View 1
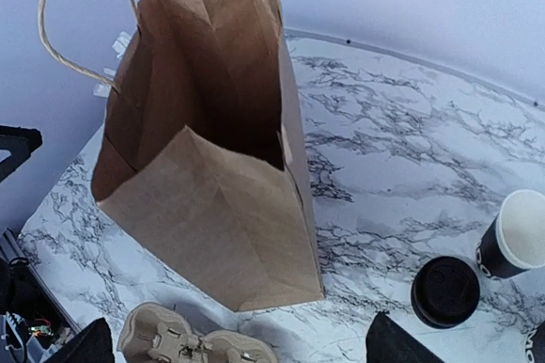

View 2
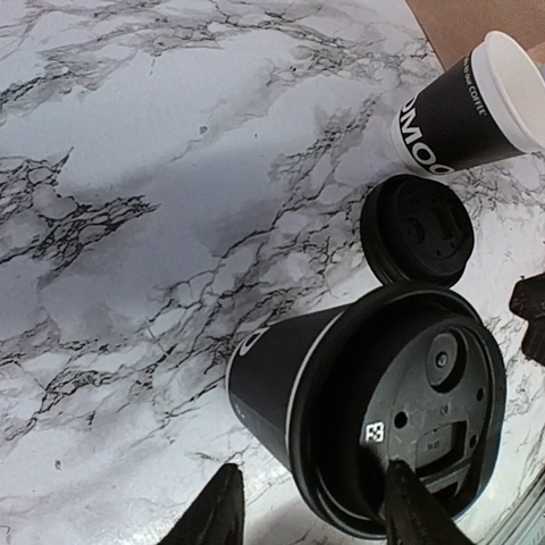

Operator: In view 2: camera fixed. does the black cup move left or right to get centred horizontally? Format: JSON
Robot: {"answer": "left"}
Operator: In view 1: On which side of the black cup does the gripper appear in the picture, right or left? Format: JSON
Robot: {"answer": "left"}
